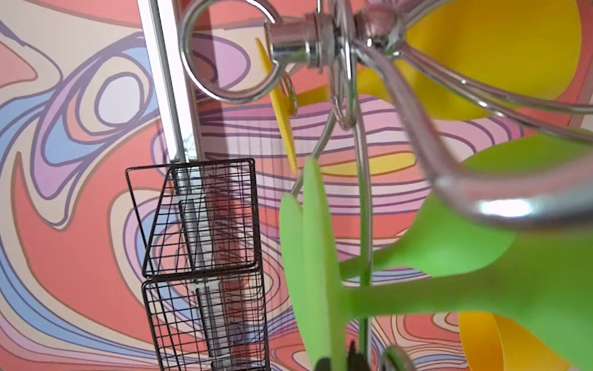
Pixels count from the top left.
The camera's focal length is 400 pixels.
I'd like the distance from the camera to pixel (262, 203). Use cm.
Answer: That's 52.9 cm.
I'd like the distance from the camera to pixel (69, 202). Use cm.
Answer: That's 51.7 cm.
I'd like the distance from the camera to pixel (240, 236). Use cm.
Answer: That's 55.6 cm.
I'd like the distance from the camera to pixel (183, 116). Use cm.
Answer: That's 40.8 cm.
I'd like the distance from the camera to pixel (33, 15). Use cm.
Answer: That's 38.8 cm.
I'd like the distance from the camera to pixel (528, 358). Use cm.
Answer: That's 32.7 cm.
